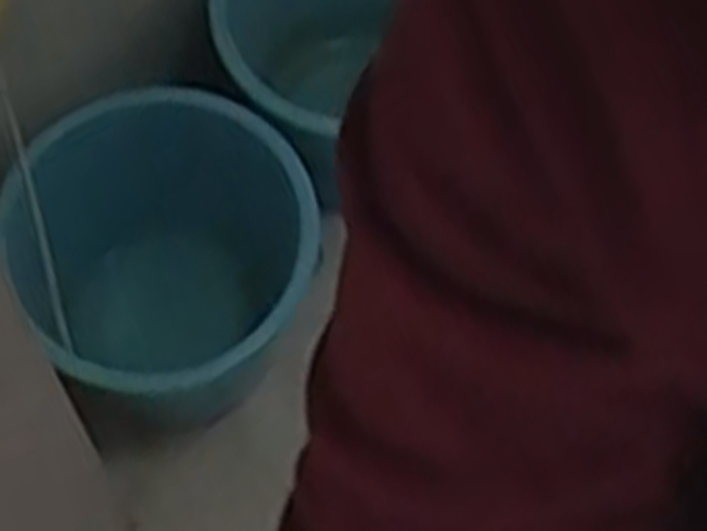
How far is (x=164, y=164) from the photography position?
4.998 feet

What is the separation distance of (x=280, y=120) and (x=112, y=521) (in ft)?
1.498

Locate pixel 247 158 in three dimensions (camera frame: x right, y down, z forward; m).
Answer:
(-0.112, -0.112, 1.561)

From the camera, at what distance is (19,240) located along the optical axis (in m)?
1.475

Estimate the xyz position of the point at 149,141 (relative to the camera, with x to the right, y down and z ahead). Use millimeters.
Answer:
(-206, -125, 1501)

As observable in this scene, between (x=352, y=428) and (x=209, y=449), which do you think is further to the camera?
(x=209, y=449)

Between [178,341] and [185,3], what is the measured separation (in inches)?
14.10

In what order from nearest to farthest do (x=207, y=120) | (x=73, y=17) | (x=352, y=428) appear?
(x=352, y=428)
(x=73, y=17)
(x=207, y=120)

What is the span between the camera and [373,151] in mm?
353

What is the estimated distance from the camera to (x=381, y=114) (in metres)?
0.351

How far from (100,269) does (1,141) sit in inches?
8.07

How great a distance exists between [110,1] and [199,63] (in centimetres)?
24.9

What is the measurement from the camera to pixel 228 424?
155.0cm

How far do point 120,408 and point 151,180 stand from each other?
0.808ft

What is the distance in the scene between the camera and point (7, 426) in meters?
1.338

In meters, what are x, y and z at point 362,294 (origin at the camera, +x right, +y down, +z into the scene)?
(0.002, 0.007, 0.364)

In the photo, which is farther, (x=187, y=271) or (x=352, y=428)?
(x=187, y=271)

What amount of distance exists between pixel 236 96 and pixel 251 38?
0.078 metres

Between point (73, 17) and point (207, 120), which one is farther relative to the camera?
point (207, 120)

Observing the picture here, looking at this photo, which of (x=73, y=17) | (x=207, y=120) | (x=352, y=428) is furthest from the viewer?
(x=207, y=120)

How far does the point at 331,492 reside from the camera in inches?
14.70

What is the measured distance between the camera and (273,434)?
159.6cm

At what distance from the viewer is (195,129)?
1.522 m
